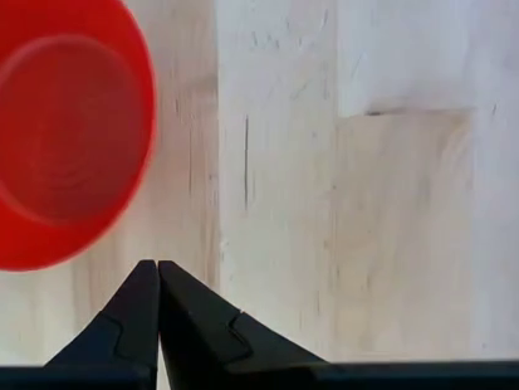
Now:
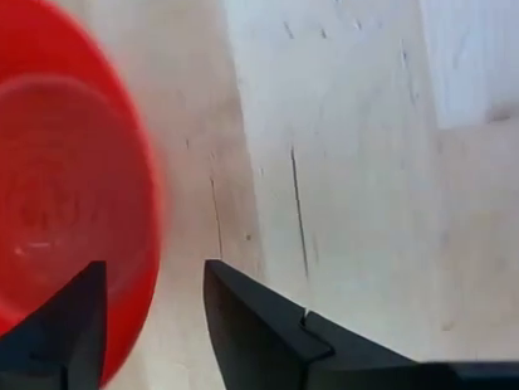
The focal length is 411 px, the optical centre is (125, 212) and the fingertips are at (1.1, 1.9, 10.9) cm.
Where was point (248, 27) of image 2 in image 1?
[229, 30]
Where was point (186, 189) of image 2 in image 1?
[171, 135]
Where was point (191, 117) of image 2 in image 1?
[182, 84]
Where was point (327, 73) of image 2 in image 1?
[276, 71]
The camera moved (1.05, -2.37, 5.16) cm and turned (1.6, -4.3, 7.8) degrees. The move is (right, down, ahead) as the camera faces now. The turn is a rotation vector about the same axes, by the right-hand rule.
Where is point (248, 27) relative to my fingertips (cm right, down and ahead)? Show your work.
Same point in image 1: (229, 30)
Lens distortion: small, but the point shifts too little to triangulate reliably
Depth by eye ≈ 11.5 cm
Right of the camera = (x - centre x) × depth / focal length = (248 - 125) × 11.5 / 411 = 3.4 cm
Down from the camera = (y - centre y) × depth / focal length = (27 - 212) × 11.5 / 411 = -5.2 cm
From the fingertips = (right, down, depth) - fingertips = (3.4, -5.2, 11.5) - (1.1, 1.9, 10.9) = (2.3, -7.1, 0.6) cm
Is that point where the fingertips would close? no
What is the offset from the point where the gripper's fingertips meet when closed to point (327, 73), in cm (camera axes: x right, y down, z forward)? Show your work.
Same point in image 1: (276, 71)
Lens distortion: small
With the camera's turn undone = (276, 71) rotated by (-1.6, 4.3, -7.8) degrees = (290, 58)
Parallax in x = 290 - 327 = -37 px
Pixels from centre = 290 - 125 = 165 px
Depth = (focal length × move right - pixels from centre × move ahead) / parallax = (411 × 1.05 - 165 × 5.16) / (-37) = (431.55 - 851.4) / (-37) = -419.85 / (-37) = 11.3 cm
Right of the camera = (x - centre x) × depth / focal length = (327 - 125) × 11.3 / 411 = 5.6 cm
Down from the camera = (y - centre y) × depth / focal length = (73 - 212) × 11.3 / 411 = -3.8 cm
From the fingertips = (right, down, depth) - fingertips = (5.6, -3.8, 11.3) - (1.1, 1.9, 10.9) = (4.5, -5.7, 0.4) cm
Is that point where the fingertips would close? no
